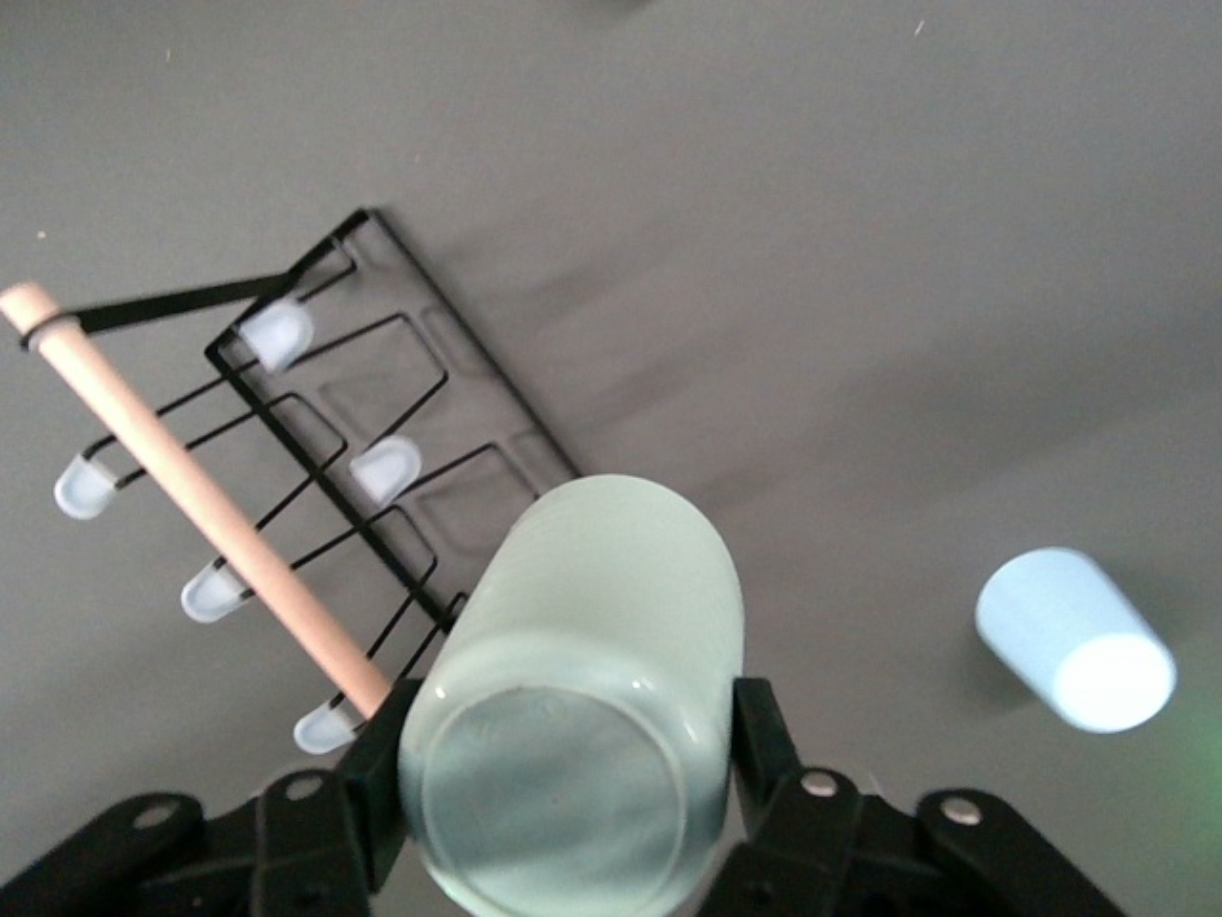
When you look at this photo, can you tell me which of the two, the mint green cup at (573, 698) or the light blue cup at (1074, 639), is positioned farther away from the camera that took it?
Answer:
the light blue cup
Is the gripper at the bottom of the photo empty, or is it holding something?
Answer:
Holding something
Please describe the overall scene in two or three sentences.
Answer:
The photo shows a plain grey surface with a wire rack on the left, which has a wooden rod and several pale rubber-like tips. A pale green cup appears in the lower centre, and a light blue cup lies to the right. Soft shadows fall across the surface.
I'd like to know the width of the light blue cup at (1074, 639).
Answer:
71 mm
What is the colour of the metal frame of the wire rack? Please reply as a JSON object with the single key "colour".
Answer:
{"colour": "black"}
